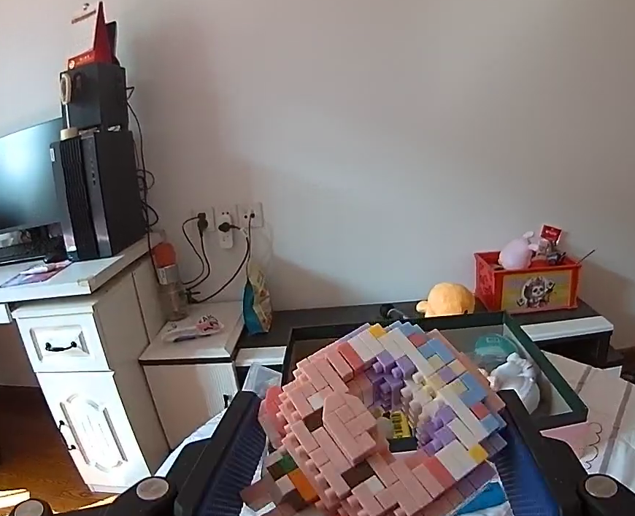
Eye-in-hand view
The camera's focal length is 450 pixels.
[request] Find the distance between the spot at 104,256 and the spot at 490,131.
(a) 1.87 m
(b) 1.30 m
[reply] (b)
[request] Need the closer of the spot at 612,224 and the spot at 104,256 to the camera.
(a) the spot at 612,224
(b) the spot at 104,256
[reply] (b)
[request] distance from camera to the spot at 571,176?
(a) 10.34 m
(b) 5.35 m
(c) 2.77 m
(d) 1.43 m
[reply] (d)
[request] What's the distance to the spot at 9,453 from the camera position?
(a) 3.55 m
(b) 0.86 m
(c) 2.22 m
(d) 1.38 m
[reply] (d)
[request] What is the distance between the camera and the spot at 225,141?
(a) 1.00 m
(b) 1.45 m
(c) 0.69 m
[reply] (b)
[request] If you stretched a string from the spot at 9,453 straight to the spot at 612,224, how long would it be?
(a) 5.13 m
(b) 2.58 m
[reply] (b)
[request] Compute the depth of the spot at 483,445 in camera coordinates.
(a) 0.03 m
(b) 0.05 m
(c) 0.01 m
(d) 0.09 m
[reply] (d)
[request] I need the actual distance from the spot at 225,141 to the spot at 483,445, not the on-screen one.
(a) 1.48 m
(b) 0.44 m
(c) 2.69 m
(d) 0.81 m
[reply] (a)
